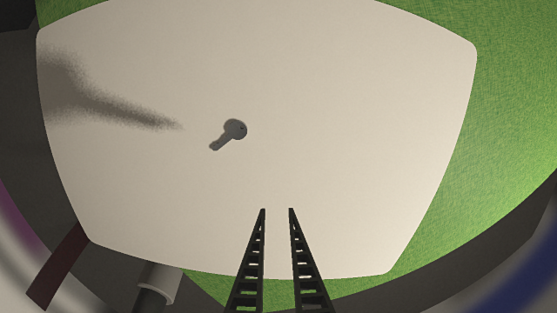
- How should I move, left or right, to get my gripper in line with the key?
- Left
- Operator question: is the point at (205, 268) to the gripper's left in this view?
- Yes
- Compared with the jaws, is the point at (211, 169) on the left or the right?
- Left
